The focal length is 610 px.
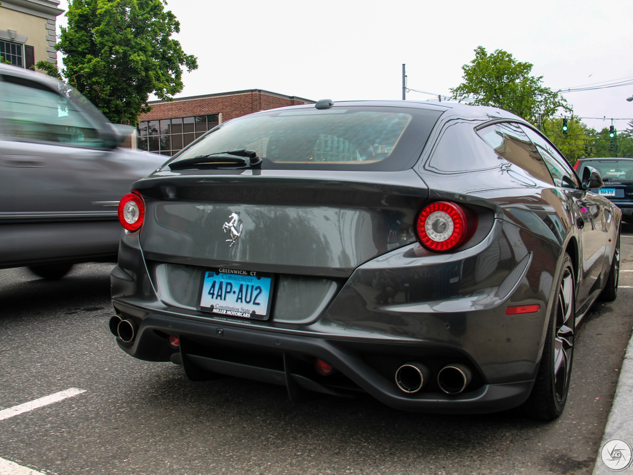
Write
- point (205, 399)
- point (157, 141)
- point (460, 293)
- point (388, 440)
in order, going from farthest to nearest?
point (157, 141) > point (205, 399) > point (388, 440) > point (460, 293)

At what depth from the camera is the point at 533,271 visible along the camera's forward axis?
239cm

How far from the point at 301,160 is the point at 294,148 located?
127 millimetres

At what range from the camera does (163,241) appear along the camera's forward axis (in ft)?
8.76

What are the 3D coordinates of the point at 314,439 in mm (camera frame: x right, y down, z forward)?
(-9, 863, 2594)

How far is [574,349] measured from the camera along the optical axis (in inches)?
155

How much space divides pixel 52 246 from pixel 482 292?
11.4 ft

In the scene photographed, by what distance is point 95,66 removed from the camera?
99.7 feet

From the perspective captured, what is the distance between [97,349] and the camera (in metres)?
3.91

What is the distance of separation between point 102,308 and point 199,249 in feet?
9.51

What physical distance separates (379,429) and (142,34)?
33094mm

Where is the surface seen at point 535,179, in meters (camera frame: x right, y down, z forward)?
(1.09, -0.29, 3.01)

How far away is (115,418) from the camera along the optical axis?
282 cm

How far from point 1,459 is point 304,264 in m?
1.41

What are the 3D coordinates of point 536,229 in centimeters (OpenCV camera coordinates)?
(92, -4, 252)

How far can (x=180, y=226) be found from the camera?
2.63 meters

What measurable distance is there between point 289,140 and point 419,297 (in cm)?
102

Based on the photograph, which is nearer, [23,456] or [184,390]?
[23,456]

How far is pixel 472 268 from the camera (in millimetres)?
2175

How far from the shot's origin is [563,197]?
3.21 m

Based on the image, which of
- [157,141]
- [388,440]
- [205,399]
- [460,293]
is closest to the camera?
[460,293]

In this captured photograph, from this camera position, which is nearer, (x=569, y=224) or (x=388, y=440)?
(x=388, y=440)
